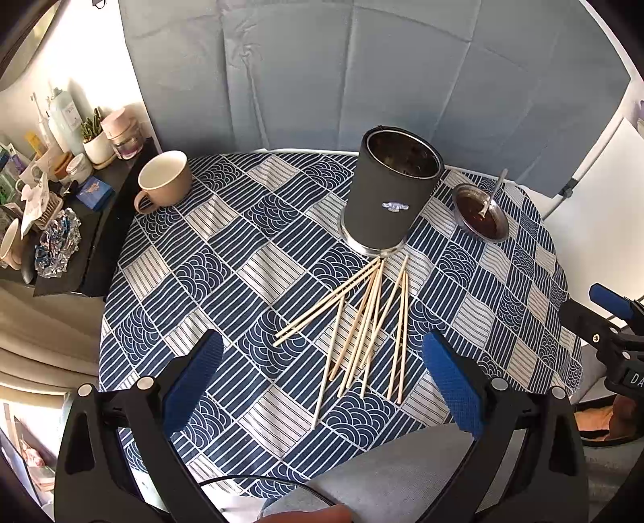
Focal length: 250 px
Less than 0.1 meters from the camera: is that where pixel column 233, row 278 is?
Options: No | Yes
No
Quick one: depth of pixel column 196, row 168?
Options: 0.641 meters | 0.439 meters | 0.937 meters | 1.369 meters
0.439 meters
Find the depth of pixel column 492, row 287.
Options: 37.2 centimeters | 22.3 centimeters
37.2 centimeters
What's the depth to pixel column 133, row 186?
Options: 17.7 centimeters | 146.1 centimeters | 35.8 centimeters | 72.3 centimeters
35.8 centimeters
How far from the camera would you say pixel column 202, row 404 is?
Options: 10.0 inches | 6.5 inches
10.0 inches
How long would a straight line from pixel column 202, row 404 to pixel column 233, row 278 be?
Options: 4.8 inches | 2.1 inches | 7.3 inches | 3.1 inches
7.3 inches
